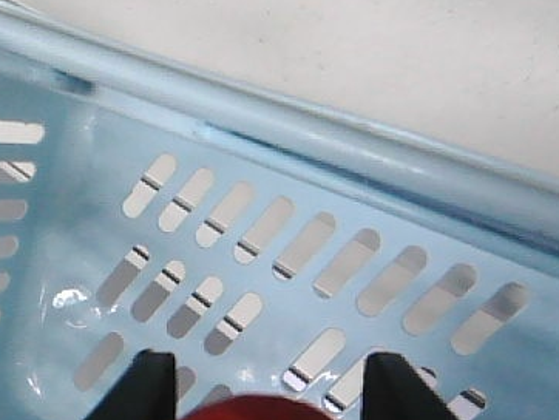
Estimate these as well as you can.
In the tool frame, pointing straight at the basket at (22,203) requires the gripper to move down.
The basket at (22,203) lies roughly 24.2 cm from the fingertips.
